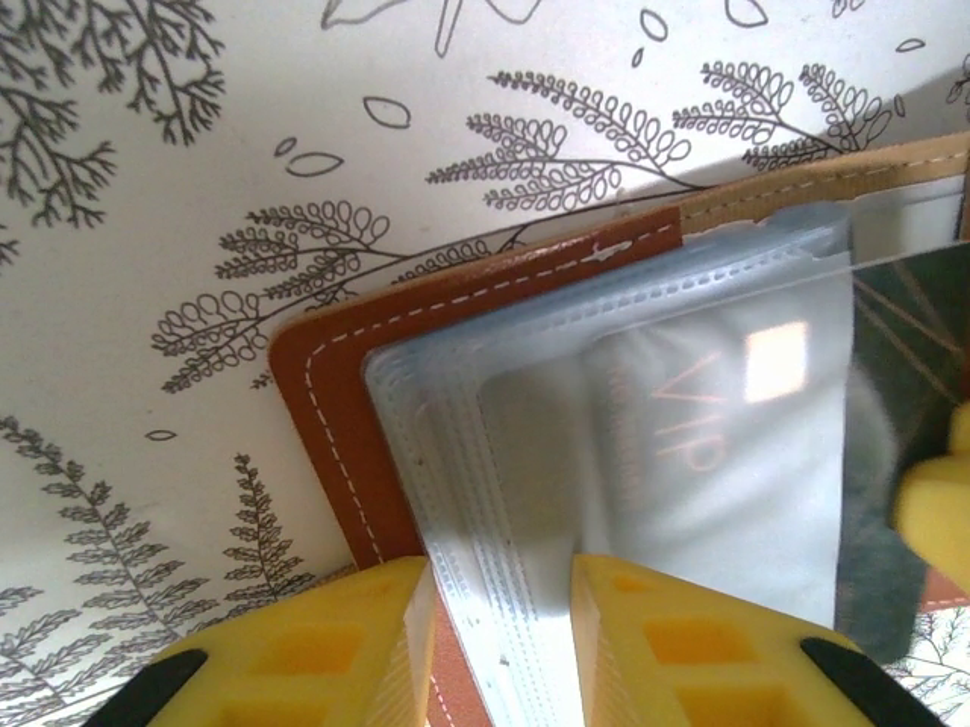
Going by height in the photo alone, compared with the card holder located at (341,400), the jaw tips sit lower.
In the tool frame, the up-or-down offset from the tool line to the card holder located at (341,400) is 3.4 cm up.
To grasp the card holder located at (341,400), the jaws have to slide left.
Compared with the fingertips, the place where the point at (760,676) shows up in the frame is lower.
